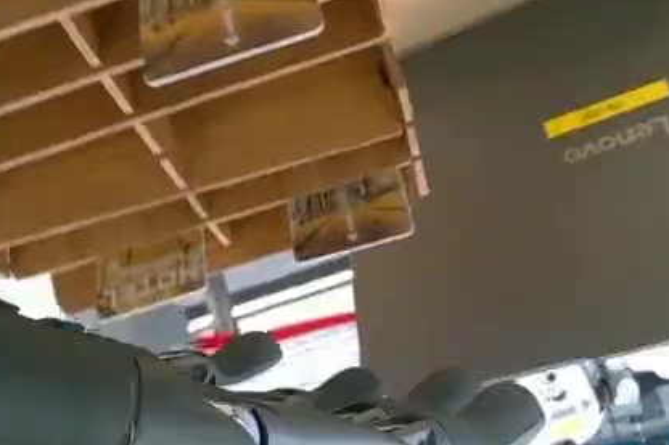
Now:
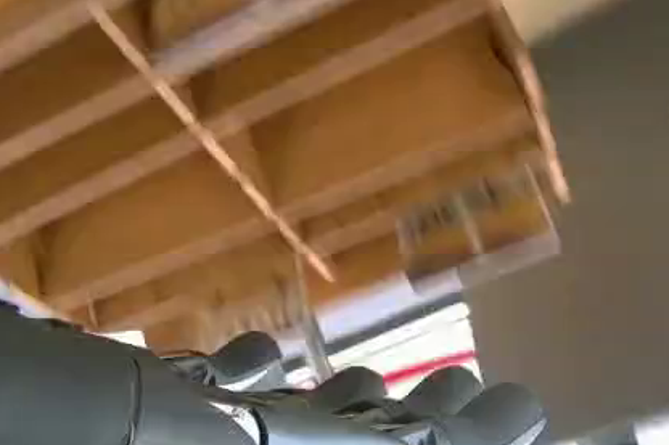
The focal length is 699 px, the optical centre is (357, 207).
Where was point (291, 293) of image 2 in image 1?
[197, 255]
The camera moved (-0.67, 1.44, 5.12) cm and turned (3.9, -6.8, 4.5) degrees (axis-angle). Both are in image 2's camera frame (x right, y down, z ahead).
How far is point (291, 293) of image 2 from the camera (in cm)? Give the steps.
Same point in image 1: (197, 255)
Lens distortion: small
With the camera's turn undone = (197, 255) rotated by (-3.9, 6.8, -4.5) degrees = (288, 311)
Disparity in y = 311 − 293 = 18 px
Pixels from centre = 311 − 207 = 104 px
Depth = (focal length × move down − pixels from centre × move ahead) ÷ disparity = (699 × 1.44 − 104 × 5.12) ÷ 18 = (1006.56 − 532.48) ÷ 18 = 474.08 ÷ 18 = 26.3 cm
